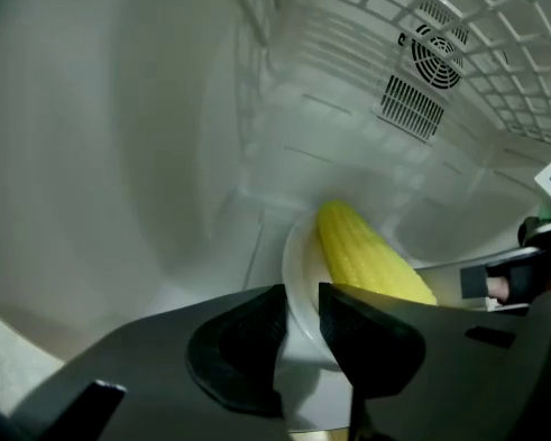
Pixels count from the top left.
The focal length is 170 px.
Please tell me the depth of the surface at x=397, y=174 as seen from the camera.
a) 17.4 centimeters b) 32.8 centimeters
a)
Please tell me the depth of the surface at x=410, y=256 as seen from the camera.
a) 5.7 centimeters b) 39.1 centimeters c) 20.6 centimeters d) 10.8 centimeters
c)
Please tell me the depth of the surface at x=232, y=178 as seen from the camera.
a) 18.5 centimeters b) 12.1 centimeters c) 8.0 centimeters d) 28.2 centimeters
a)
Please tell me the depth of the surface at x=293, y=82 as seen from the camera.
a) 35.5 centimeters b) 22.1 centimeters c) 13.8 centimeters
c)
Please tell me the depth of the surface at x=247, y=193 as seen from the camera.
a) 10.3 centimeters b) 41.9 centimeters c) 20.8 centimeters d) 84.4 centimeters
c)
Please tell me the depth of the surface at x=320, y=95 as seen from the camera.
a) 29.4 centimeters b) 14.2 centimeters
b)
